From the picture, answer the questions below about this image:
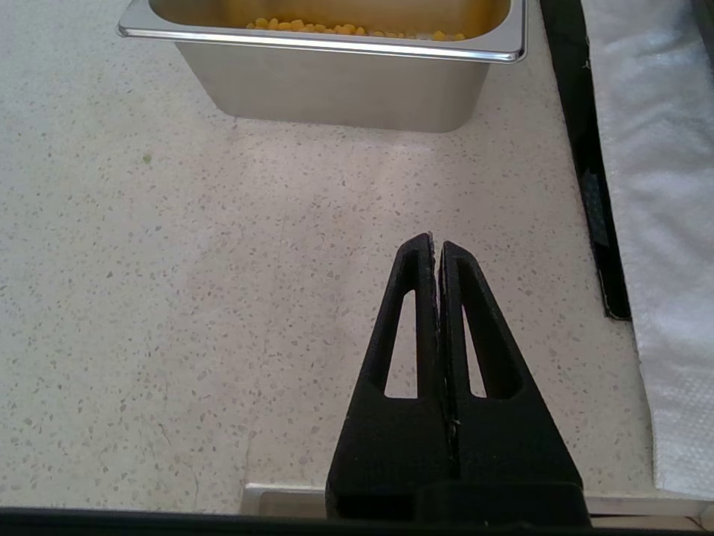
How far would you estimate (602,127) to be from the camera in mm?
344

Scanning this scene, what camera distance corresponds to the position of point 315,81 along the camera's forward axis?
12.63 inches

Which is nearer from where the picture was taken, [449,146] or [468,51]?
[468,51]

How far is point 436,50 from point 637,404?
0.23 metres

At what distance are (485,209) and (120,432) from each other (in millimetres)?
258

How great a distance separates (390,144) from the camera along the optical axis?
1.168 ft

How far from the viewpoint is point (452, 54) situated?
27.3 cm

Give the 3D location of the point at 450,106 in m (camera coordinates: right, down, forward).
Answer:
(0.064, -0.110, 0.326)

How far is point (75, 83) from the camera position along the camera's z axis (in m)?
0.41

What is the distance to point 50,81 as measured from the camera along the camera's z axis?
1.374 feet

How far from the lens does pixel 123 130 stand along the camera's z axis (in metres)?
0.38

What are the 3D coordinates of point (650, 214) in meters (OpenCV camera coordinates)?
(0.193, -0.035, 0.305)

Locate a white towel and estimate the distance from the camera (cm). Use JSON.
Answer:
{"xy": [709, 245], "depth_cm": 29.0}

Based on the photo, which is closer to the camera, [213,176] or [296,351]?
[296,351]

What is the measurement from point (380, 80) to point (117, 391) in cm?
24.6

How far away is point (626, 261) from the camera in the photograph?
0.952 ft

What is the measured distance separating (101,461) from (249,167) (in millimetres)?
208
